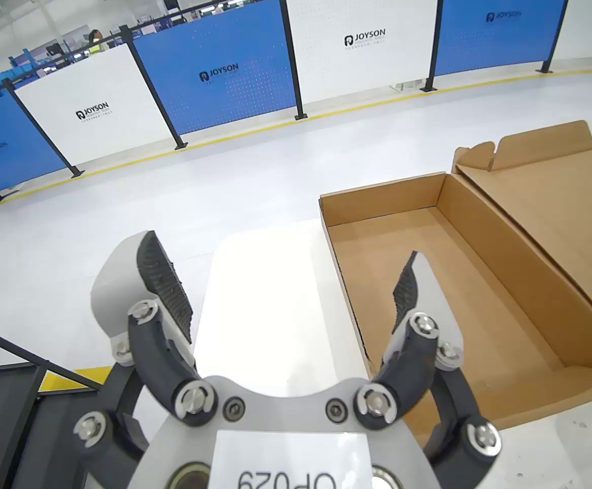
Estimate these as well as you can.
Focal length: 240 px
Q1. What depth would a depth sensor at the camera report for the spot at pixel (208, 357) (centimetres)?
A1. About 30.3cm.

Q2. Which of these two is further from the camera: the spot at pixel (236, 258), the spot at pixel (397, 277)?
A2. The spot at pixel (236, 258).

Q3. The spot at pixel (491, 202) vs the spot at pixel (326, 396): how much deeper into the scene is the first (centimetres)?
A3. About 27.2cm.

